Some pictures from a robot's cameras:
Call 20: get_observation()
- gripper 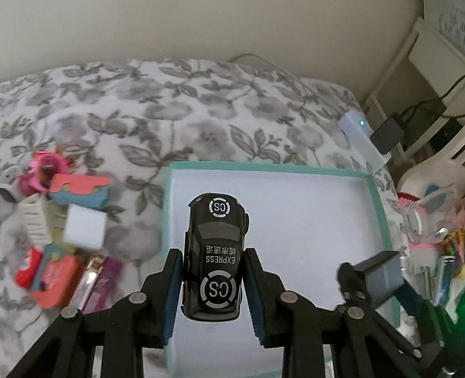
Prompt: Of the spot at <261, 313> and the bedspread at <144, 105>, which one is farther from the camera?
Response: the bedspread at <144, 105>

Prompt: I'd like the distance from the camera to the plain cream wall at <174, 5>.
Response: 31.1 centimetres

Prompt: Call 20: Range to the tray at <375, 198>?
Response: 29.4 centimetres

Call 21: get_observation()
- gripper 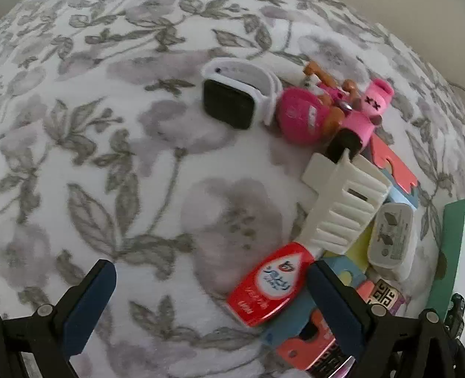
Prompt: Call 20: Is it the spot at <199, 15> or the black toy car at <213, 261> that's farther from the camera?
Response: the spot at <199, 15>

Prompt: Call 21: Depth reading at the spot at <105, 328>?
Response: 10.8 centimetres

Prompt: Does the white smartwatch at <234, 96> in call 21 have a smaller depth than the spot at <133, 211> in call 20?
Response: yes

